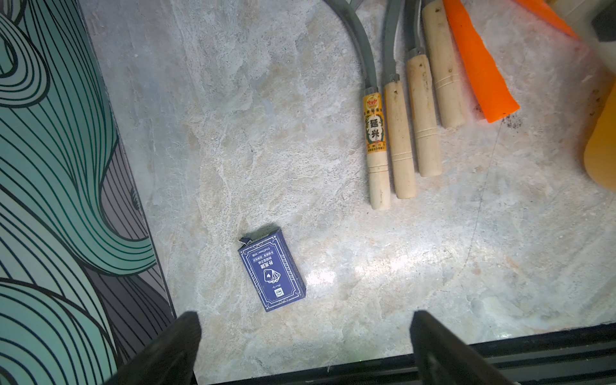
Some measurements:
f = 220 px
closest to end effector among the labelled wooden-handled sickle at (446, 74) and the yellow-orange paper label: yellow-orange paper label
the blue playing-card box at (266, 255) offset from fingertips along pointing direction (cm): 16.0
fingertip-to-blue playing-card box lateral offset (cm; use signs: + is right): -5.0
